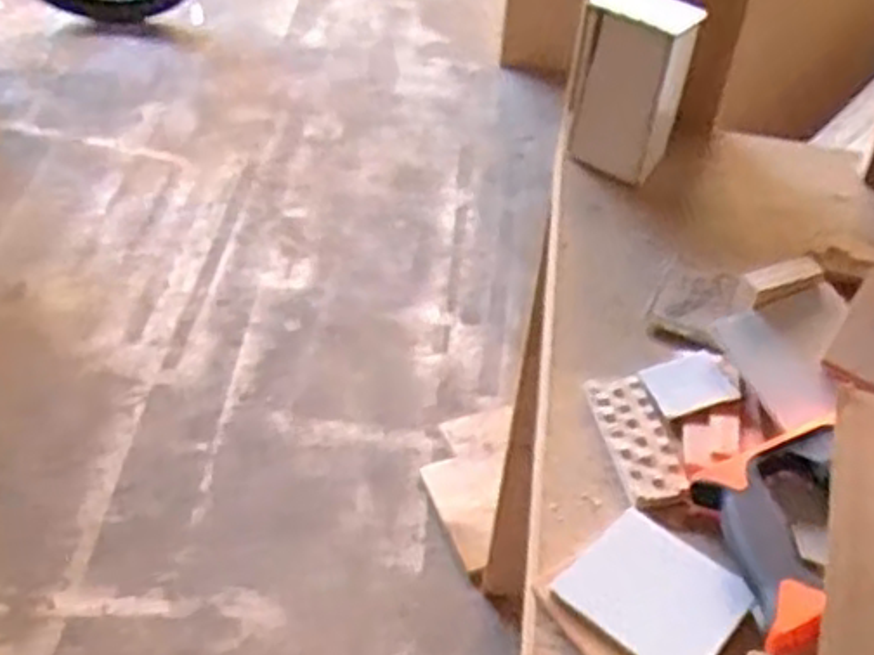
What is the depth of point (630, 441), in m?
0.648
